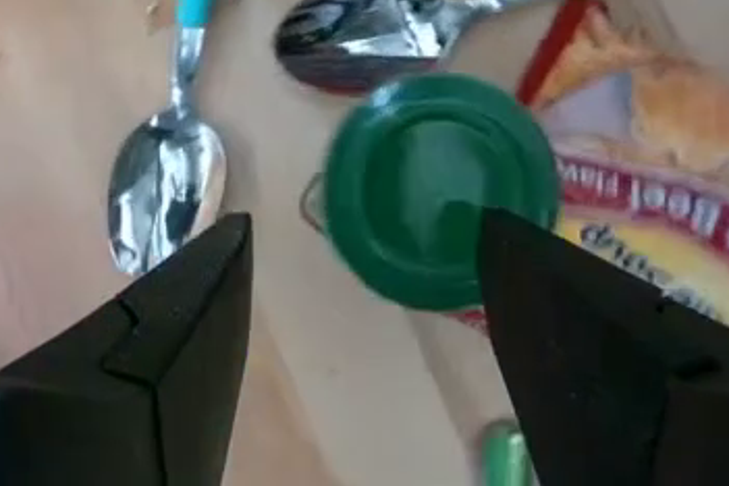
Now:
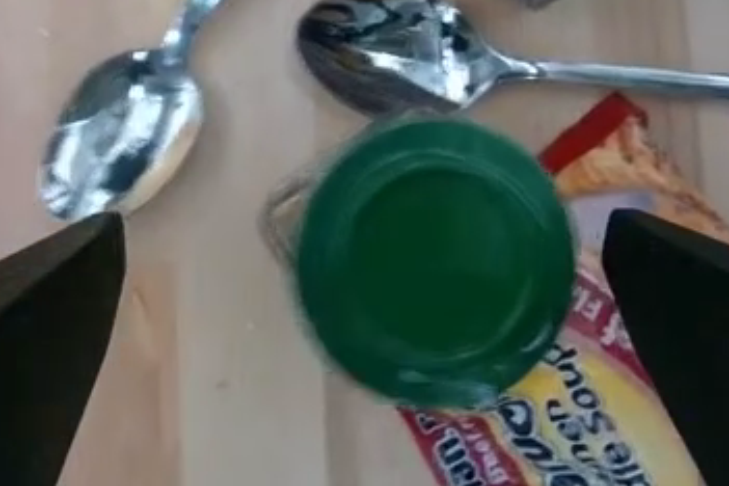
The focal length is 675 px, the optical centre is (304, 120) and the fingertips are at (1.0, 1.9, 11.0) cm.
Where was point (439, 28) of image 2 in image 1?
out of view
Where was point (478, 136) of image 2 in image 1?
[436, 80]
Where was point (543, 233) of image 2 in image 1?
[518, 140]
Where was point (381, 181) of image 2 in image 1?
[370, 144]
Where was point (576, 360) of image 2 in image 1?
[613, 233]
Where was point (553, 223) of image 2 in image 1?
[524, 129]
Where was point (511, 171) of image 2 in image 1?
[471, 98]
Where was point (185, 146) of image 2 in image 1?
[220, 178]
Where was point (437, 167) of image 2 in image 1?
[409, 117]
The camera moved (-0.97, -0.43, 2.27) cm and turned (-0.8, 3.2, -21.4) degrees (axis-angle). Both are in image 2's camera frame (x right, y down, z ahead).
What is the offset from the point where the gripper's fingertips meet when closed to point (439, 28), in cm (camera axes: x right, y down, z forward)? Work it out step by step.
Match in image 1: out of view, so can't triangulate
Estimated depth ~ 19.3 cm
Right of the camera = (x - centre x) * depth / focal length = (439 - 304) * 19.3 / 675 = 3.9 cm
Down from the camera = (y - centre y) * depth / focal length = (28 - 120) * 19.3 / 675 = -2.6 cm
From the fingertips = (right, down, depth) - fingertips = (3.9, -2.6, 19.3) - (1.0, 1.9, 11.0) = (2.9, -4.5, 8.3) cm
If I closed now, would that point be between the fingertips? no
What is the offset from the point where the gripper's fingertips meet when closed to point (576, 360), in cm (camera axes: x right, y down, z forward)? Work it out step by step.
Match in image 1: (613, 233)
Lens distortion: small
With the camera's turn undone = (613, 233) rotated by (0.8, -3.2, 21.4) degrees = (510, 317)
Shift in x = 510 - 576 = -66 px
Pixels from centre = 510 - 304 = 206 px
Depth = (focal length * move right - pixels from centre * move ahead) / shift = (675 * (-0.97) - 206 * 2.27) / (-66) = (-654.75 - 467.62) / (-66) = -1122.37 / (-66) = 17.0 cm
Right of the camera = (x - centre x) * depth / focal length = (576 - 304) * 17.0 / 675 = 6.9 cm
Down from the camera = (y - centre y) * depth / focal length = (360 - 120) * 17.0 / 675 = 6.0 cm
From the fingertips = (right, down, depth) - fingertips = (6.9, 6.0, 17.0) - (1.0, 1.9, 11.0) = (5.9, 4.1, 6.0) cm
If I closed now, would that point be between the fingertips? no
